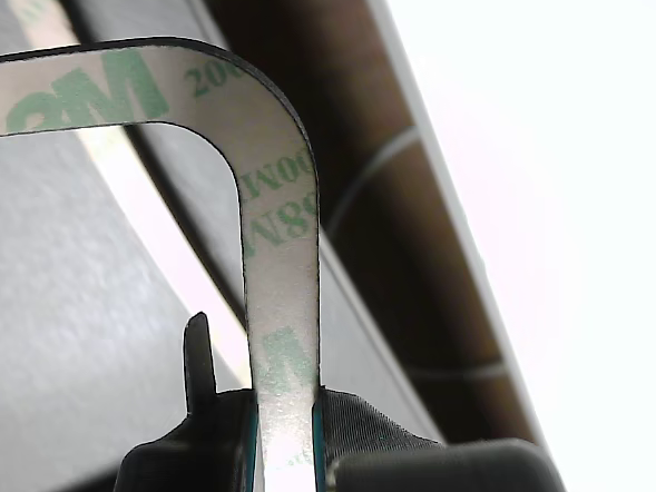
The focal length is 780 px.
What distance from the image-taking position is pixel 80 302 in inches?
8.85

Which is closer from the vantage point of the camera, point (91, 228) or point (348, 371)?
point (91, 228)

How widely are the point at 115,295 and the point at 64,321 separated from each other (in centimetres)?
1.9

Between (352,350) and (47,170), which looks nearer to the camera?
(47,170)

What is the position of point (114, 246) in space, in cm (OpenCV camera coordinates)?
(-6.2, 0.0, 21.8)

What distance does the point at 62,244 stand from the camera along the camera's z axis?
8.35 inches

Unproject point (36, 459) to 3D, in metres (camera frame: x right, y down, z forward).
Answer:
(-0.108, 0.078, 0.254)

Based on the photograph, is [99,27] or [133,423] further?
[133,423]

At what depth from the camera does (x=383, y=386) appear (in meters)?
0.293

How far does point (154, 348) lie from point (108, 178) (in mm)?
63

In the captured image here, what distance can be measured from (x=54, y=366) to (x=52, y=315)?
21mm

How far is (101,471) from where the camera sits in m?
0.265

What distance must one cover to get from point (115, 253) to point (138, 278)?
12mm

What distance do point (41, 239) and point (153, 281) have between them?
0.038 meters

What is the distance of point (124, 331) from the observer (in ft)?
0.769

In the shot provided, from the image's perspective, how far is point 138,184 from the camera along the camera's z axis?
20.9 centimetres

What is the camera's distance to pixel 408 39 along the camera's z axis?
22.8 cm

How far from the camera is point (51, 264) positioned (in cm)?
21.5

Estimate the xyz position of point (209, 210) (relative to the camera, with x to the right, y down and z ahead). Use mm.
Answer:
(-34, -10, 219)

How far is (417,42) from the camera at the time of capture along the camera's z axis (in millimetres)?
229

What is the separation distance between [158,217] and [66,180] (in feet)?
0.098
